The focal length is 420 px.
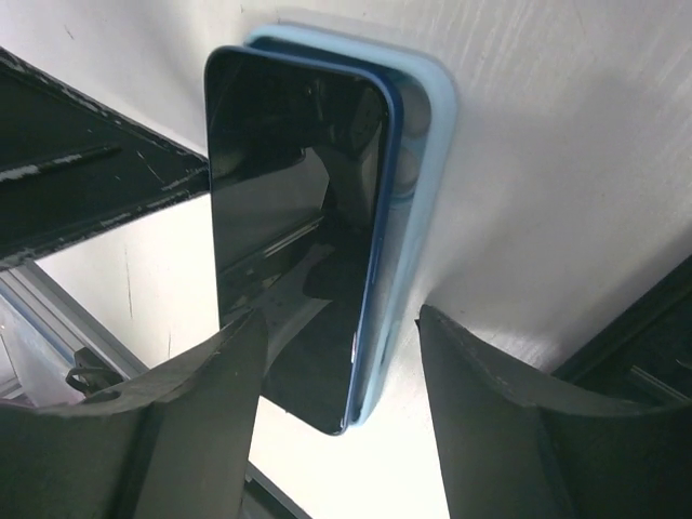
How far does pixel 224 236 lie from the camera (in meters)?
0.167

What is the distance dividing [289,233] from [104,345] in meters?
0.283

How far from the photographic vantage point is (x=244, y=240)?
0.162 meters

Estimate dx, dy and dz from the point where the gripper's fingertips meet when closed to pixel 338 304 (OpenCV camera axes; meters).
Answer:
(-0.002, -0.003, 0.003)

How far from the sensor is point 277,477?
271mm

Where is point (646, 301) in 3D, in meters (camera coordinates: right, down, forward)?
(0.075, 0.009, 0.105)

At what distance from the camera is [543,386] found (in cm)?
7.8

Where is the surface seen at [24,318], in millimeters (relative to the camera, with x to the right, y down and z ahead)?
(-338, 56, 437)

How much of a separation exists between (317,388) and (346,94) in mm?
116

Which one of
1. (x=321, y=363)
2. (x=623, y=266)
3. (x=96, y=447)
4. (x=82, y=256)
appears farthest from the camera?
(x=82, y=256)

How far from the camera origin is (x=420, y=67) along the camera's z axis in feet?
0.375

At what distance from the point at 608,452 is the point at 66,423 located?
0.194 feet

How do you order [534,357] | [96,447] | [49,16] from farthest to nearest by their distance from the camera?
[49,16] → [534,357] → [96,447]

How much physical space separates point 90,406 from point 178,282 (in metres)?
0.180

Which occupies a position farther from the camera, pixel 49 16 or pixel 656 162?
pixel 49 16

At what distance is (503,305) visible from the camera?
5.19 inches

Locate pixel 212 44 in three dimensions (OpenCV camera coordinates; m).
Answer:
(-0.050, -0.081, 0.154)

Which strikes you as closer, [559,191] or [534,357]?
[559,191]

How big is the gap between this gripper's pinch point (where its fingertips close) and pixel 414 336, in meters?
0.029

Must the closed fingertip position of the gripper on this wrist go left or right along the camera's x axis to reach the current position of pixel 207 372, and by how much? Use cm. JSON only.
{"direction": "left", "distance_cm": 2.8}

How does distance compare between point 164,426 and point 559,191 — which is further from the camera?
point 559,191

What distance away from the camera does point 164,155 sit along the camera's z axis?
0.143 m

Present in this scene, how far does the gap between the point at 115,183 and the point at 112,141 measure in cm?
1.3

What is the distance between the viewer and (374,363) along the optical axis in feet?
0.559

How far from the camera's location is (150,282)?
0.257 m

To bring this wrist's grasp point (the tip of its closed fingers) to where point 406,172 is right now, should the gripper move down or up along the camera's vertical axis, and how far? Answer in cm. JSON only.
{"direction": "up", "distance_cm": 4.6}
